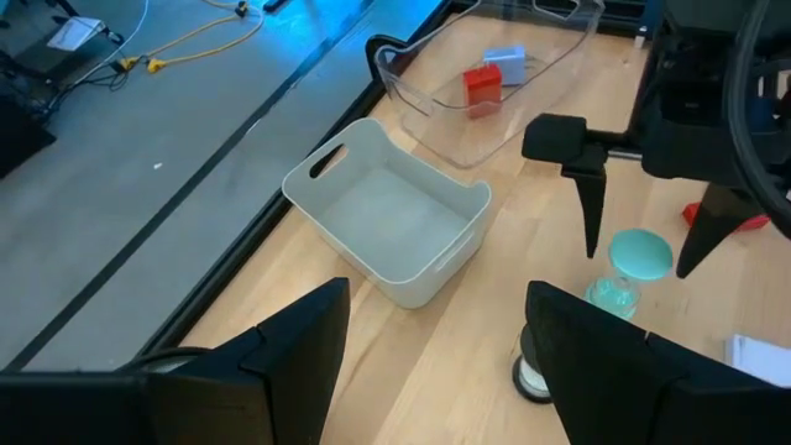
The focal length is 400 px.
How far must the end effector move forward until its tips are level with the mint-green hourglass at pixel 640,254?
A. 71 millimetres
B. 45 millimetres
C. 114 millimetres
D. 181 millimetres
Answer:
D
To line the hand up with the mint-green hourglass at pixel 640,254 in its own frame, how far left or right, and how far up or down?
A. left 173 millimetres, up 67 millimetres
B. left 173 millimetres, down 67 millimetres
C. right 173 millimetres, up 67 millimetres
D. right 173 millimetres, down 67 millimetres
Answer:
D
